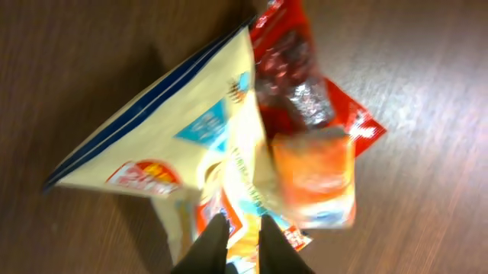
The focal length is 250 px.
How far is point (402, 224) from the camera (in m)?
0.28
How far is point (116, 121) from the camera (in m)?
0.13
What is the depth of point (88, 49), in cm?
20.4
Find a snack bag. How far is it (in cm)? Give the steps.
Location: (173, 133)
Endpoints: (139, 94), (205, 181)
Span in the image = √((205 − 139)² + (181 − 94)²) = 109 px
True span ≈ 5.9 cm
Distance from the camera = focal length × true span ÷ span in the image = 250 × 5.9 ÷ 109 = 13.5 cm
